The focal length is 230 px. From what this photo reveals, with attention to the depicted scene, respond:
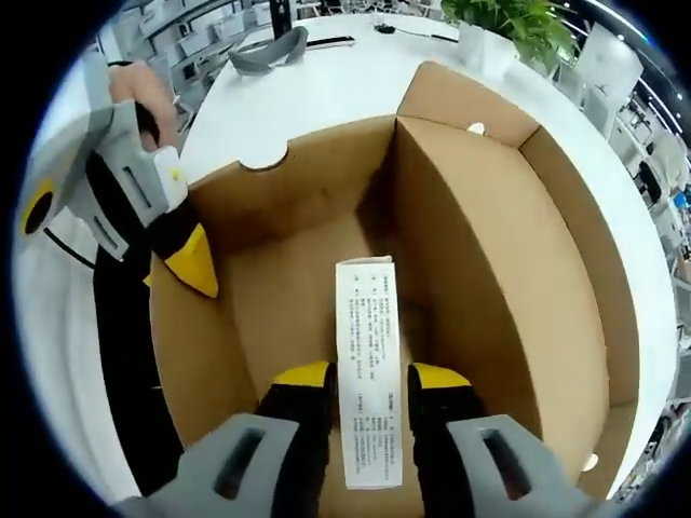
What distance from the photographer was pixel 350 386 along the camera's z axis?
0.293ft

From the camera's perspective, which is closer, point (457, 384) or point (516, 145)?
point (457, 384)

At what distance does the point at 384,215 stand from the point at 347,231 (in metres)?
0.033

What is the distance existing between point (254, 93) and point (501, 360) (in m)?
0.464

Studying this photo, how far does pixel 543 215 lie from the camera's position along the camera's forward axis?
0.402ft

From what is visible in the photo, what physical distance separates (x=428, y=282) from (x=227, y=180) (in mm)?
132

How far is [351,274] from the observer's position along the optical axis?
4.11 inches

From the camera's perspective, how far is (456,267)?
0.335 feet

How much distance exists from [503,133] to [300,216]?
179mm

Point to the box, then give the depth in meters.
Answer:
(486, 248), 0.081 meters

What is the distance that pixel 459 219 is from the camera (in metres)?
0.090

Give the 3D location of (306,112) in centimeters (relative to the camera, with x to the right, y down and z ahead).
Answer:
(-7.5, -20.0, 24.6)

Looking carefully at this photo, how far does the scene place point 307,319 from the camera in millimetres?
157

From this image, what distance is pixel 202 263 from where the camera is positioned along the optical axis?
0.363 feet

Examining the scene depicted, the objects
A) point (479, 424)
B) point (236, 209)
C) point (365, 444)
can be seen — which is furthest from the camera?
point (236, 209)

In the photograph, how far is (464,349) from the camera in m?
0.108

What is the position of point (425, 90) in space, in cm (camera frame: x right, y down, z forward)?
(3.4, -9.6, 9.5)

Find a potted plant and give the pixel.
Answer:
(507, 24)

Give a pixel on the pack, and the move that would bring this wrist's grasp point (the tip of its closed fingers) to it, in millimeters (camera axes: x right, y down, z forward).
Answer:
(366, 344), offset (-10, -20, -33)

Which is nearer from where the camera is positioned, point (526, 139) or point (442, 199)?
point (442, 199)
